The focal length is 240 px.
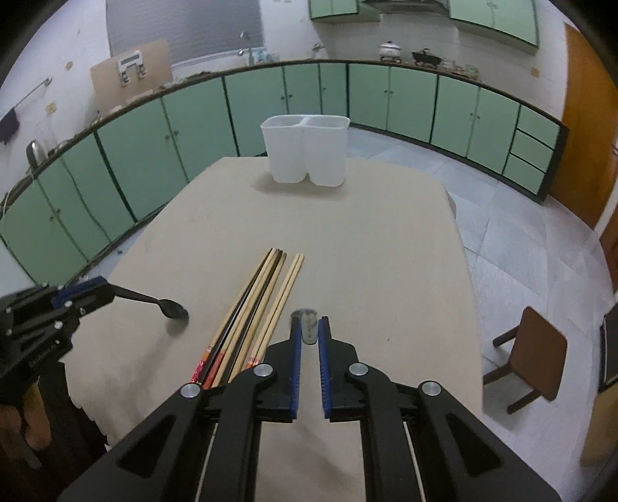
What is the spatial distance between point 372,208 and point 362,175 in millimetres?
120

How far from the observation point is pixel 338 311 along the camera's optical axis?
268mm

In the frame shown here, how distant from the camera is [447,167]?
158.2 cm

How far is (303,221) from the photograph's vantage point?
37.6 cm

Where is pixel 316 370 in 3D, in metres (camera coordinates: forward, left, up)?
(0.225, -0.007, -0.108)

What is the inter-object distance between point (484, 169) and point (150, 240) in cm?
228.4

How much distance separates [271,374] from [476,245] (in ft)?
4.208

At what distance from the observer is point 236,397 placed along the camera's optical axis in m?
0.062

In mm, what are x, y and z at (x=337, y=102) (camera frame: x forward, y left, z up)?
(1956, -271, 1598)

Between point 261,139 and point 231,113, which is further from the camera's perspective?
point 261,139

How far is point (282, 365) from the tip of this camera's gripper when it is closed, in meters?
0.046

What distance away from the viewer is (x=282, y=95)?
1496 mm

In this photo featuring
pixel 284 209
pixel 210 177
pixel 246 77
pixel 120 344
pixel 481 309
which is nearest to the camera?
pixel 120 344

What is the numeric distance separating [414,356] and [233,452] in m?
0.230

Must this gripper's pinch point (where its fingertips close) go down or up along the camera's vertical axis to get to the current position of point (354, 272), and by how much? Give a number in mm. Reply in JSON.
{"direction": "up", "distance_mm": 25}

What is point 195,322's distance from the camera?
0.266 metres

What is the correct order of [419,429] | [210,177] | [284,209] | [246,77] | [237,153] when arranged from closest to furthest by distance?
1. [419,429]
2. [284,209]
3. [210,177]
4. [246,77]
5. [237,153]

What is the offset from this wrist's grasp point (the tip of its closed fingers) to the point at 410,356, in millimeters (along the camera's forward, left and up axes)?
(94, -106, -63)

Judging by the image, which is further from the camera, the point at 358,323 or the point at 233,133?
the point at 233,133

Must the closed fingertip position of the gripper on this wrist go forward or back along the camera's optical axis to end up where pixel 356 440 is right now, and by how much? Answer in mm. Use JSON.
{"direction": "forward", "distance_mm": 43}

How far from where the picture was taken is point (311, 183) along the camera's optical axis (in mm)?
454

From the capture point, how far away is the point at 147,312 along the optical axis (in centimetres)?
27.6

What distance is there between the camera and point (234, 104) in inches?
51.34

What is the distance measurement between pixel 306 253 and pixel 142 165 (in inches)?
54.94

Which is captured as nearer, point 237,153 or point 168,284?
point 168,284

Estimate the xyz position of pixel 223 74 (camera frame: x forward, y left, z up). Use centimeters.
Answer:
(110.9, 56.2, 123.9)

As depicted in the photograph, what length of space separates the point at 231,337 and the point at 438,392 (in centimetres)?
23.3
